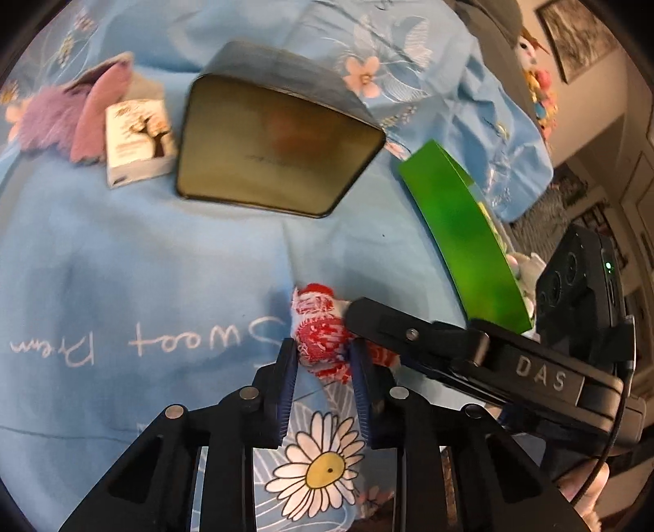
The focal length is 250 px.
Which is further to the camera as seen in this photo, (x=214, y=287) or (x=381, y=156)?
(x=381, y=156)

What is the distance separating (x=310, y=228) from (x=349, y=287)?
0.054 meters

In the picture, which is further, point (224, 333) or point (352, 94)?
point (352, 94)

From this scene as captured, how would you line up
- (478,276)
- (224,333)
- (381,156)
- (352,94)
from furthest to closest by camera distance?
(381,156) → (478,276) → (352,94) → (224,333)

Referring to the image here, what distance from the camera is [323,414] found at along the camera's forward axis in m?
0.132

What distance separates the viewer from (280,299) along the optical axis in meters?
0.153

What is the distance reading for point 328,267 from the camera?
184 millimetres

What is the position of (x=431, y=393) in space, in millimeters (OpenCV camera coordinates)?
(92, 97, 185)

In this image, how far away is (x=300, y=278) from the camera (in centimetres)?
16.6

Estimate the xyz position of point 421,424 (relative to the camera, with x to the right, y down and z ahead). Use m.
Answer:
(0.029, 0.043, 0.062)

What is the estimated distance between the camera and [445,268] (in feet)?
0.928

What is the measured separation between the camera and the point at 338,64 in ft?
0.865

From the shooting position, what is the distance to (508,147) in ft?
1.616

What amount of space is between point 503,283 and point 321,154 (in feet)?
0.733

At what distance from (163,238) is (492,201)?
0.909m

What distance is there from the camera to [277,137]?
4.97 inches

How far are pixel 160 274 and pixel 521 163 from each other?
895 millimetres
